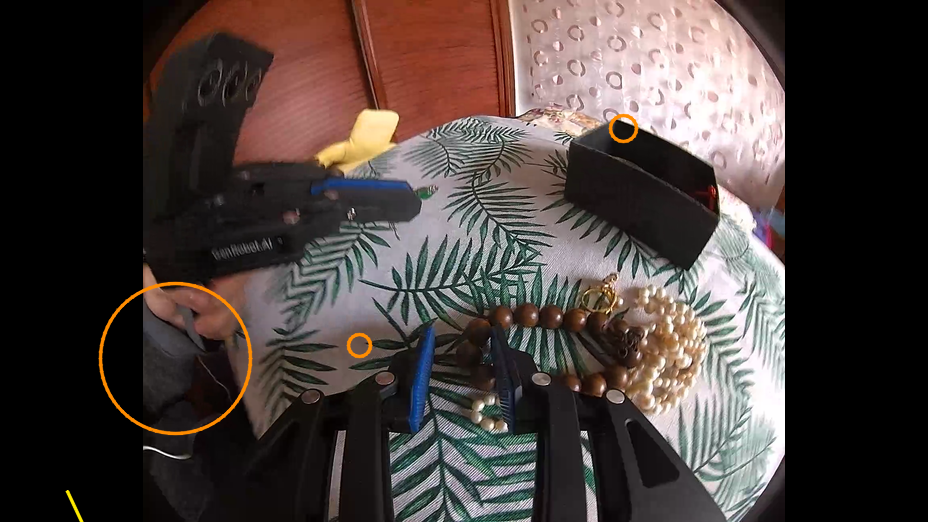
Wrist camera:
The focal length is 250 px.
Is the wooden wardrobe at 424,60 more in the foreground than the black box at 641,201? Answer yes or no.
No

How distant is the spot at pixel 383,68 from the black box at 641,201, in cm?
88.6 cm

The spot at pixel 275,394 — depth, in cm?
11.6 cm

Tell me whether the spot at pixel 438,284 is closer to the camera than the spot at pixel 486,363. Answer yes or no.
No

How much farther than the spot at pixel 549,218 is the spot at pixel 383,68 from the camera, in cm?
41.4 cm

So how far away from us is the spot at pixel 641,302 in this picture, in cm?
12.3 cm

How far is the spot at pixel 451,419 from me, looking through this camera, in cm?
10.6 cm

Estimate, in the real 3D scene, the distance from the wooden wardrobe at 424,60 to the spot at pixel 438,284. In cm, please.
97.4 cm

